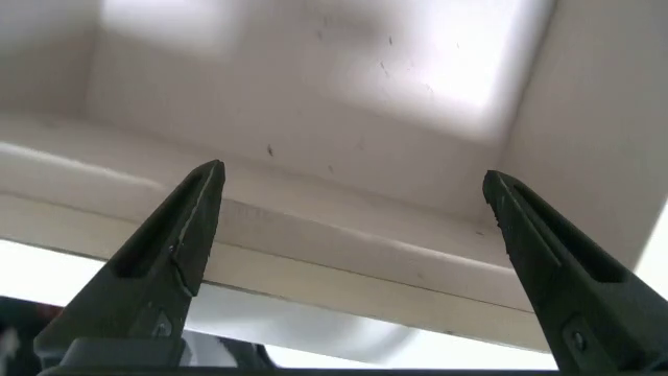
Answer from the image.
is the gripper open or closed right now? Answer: the gripper is open, with its two fingers spread apart.
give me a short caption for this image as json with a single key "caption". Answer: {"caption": "black gripper fingers over a pale, box-like compartment with dark specks"}
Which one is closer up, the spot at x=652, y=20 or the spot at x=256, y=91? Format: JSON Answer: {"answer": "spot at x=652, y=20"}
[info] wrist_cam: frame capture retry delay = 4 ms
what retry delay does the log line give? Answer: the log gives a retry delay of 4 ms.
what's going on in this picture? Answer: a robot gripper with two black fingers is over a pale, shallow, box-like compartment with a few small dark marks or specks in it.
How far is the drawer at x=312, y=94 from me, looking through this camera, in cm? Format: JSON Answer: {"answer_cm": 27.1}
